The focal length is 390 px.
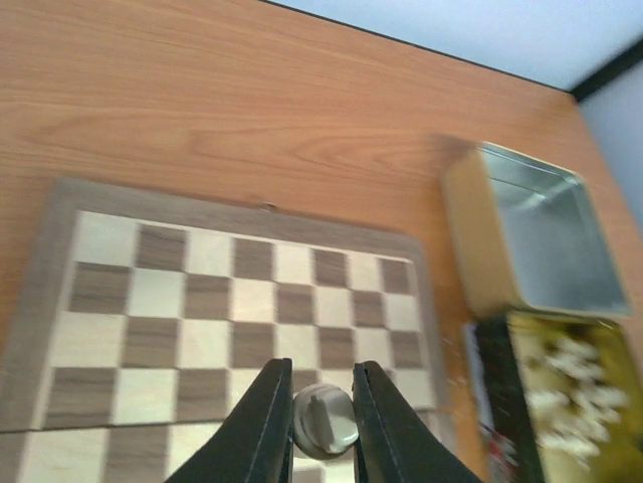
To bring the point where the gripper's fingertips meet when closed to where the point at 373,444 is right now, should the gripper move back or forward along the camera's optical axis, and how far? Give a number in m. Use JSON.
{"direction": "back", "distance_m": 0.037}

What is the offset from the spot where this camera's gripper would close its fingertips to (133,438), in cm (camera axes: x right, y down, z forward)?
(-9.9, 6.8, 10.9)

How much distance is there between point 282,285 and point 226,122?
0.161 m

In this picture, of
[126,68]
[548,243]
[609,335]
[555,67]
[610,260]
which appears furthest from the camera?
[555,67]

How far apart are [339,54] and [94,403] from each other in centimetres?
41.7

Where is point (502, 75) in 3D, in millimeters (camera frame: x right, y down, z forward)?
(294, -266, 622)

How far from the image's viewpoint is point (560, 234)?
49.8cm

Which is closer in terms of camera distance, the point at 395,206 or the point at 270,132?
the point at 270,132

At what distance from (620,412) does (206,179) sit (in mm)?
451

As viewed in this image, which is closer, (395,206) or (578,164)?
(395,206)

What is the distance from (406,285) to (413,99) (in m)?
0.268

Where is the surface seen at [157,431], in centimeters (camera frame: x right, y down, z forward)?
(-8.7, 10.2, 21.0)

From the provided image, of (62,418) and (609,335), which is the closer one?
(62,418)

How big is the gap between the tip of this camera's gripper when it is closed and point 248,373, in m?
0.162

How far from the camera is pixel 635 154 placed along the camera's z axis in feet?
2.248

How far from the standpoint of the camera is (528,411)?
0.297 meters

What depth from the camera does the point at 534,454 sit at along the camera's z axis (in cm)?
28.7

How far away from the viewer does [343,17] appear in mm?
517

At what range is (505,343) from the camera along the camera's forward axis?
32.3 cm

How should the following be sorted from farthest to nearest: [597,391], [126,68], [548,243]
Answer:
[548,243] → [597,391] → [126,68]

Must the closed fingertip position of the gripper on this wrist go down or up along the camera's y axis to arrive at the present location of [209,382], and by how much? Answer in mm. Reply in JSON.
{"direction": "down", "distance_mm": 48}

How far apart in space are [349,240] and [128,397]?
19.0cm

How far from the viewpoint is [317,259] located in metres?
0.301

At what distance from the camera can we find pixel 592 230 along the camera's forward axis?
1.516ft

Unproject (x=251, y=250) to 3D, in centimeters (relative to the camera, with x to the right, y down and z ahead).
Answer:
(-4.7, 0.5, 27.9)

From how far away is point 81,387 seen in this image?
0.203m

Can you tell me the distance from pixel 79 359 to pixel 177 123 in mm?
198
